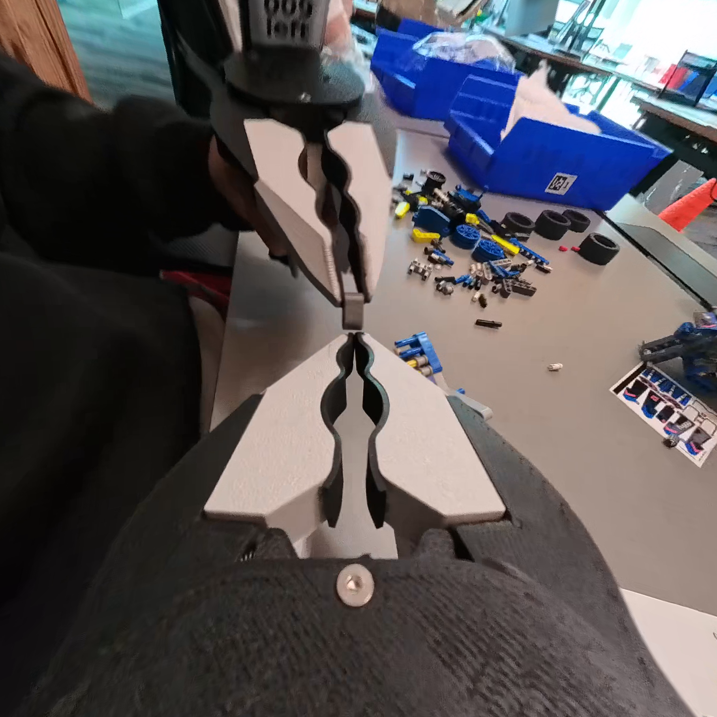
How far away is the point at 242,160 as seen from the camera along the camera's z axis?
14.0 centimetres

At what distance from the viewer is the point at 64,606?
5.00 inches

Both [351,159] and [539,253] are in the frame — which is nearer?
[351,159]

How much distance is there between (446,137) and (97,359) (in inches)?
29.58

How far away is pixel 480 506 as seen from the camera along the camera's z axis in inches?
2.56

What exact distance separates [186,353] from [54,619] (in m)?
0.145

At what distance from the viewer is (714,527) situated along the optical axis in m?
0.215

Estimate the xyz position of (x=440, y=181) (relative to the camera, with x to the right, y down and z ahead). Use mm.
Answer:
(116, -249, 455)

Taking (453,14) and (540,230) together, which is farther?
(453,14)

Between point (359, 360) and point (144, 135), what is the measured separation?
245mm

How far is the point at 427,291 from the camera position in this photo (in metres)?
0.317

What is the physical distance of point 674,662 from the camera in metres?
0.152

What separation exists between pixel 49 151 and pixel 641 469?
493mm

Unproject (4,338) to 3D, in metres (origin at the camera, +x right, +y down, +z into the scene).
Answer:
(-0.148, -0.008, 0.132)

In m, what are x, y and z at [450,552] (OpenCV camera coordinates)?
(0.017, 0.035, 0.057)

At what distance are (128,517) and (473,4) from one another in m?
1.405

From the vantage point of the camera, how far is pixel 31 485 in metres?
0.123

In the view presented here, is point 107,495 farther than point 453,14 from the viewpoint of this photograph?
No

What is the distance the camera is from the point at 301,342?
0.240 meters

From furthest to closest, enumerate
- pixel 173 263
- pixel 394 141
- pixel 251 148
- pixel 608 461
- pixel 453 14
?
pixel 453 14 > pixel 173 263 > pixel 608 461 > pixel 394 141 > pixel 251 148

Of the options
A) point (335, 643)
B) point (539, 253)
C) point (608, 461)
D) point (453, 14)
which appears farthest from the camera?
point (453, 14)

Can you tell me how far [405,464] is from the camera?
7.3 centimetres

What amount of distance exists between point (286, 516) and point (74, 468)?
139 millimetres
